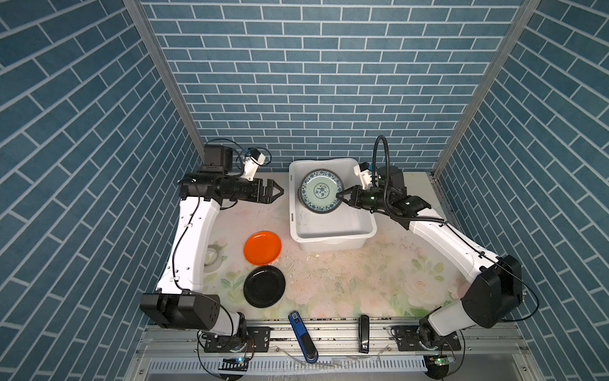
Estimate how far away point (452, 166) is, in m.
1.150
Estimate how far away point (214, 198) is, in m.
0.479
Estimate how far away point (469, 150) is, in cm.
101.1
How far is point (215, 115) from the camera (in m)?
1.012
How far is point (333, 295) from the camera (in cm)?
84.5
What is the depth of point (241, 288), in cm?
85.6
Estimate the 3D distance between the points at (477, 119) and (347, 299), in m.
0.903
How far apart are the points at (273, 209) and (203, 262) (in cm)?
63.8
